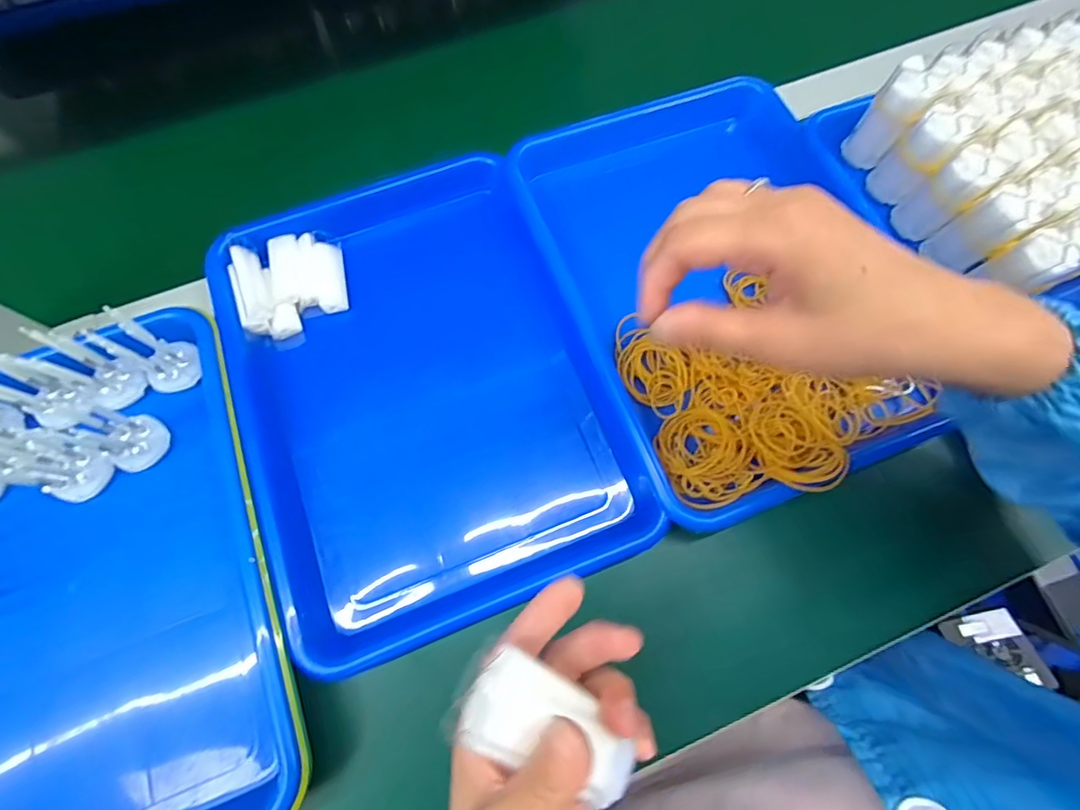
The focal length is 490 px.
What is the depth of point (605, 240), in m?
0.353
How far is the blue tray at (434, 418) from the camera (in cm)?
36.0
